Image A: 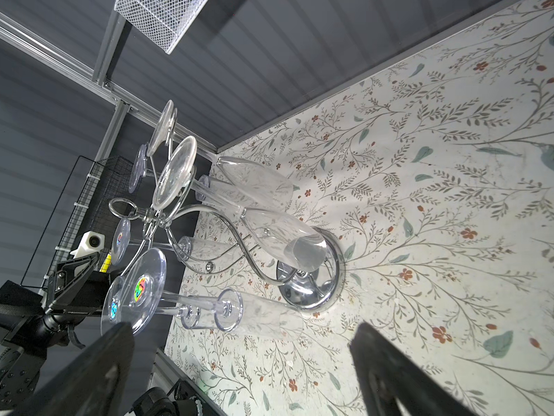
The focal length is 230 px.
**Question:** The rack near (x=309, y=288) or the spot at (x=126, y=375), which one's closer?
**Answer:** spot at (x=126, y=375)

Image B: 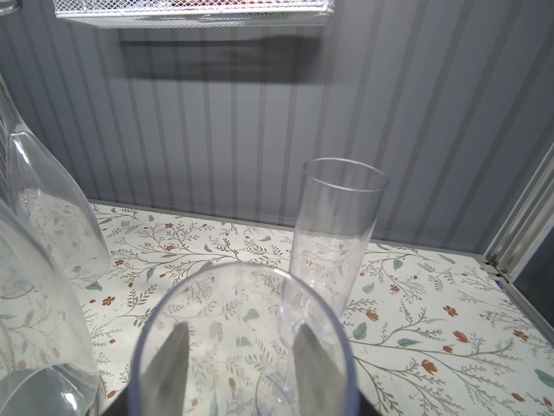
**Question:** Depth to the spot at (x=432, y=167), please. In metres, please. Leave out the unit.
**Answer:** 0.471

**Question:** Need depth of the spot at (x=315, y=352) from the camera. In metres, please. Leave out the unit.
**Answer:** 0.079

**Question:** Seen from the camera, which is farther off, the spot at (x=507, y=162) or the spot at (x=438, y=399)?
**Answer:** spot at (x=507, y=162)

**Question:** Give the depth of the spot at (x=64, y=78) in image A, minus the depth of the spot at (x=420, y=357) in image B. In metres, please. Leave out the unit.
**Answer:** 0.308

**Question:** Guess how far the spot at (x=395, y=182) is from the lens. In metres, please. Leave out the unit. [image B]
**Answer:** 0.491

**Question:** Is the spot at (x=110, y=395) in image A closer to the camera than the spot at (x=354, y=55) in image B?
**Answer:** yep

